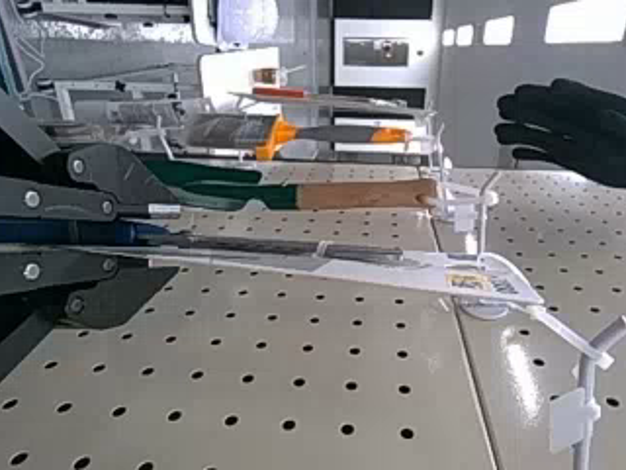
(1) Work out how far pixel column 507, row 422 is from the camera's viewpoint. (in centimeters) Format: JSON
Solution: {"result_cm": 20.5}
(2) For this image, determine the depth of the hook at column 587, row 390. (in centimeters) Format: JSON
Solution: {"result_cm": 12.0}
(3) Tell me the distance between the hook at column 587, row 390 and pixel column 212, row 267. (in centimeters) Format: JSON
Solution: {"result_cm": 29.9}
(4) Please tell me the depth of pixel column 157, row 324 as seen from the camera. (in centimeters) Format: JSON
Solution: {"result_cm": 29.3}
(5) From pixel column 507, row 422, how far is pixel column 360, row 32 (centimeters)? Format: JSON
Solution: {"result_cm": 384.3}
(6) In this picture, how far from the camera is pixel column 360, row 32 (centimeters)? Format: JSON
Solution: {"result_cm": 357.5}
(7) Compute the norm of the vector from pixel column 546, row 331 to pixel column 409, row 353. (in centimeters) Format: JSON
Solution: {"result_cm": 9.6}
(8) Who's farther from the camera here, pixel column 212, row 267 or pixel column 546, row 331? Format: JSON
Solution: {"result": "pixel column 212, row 267"}
